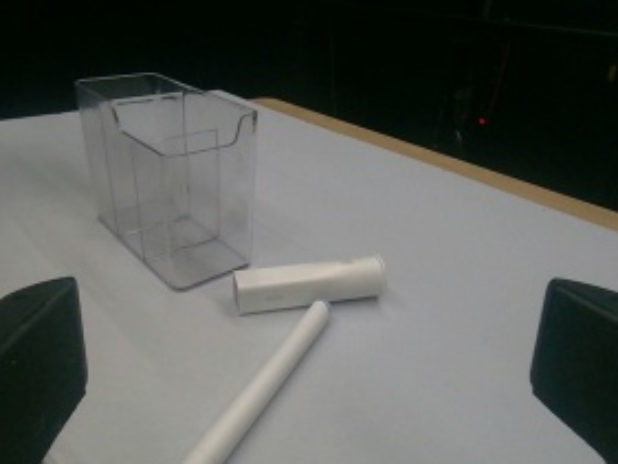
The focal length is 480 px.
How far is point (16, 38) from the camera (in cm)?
80.1
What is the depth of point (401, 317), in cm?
27.9
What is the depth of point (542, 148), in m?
1.745
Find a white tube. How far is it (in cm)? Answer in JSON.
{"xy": [273, 289], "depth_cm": 27.0}
